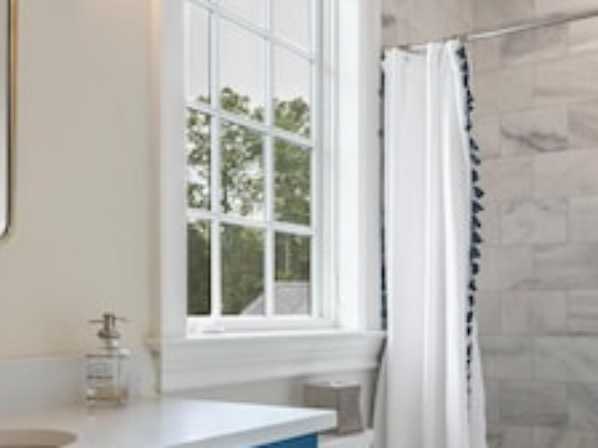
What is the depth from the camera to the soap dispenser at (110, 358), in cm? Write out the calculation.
Edge pixels: (107, 312), (107, 405)
Actual size across the view ≈ 18.3 cm
Size in the image = 405 - 312 = 93 px
Focal length ≈ 790 px
Depth = focal length * actual size / size in the image = 790 * 18.3 / 93 = 155.5 cm
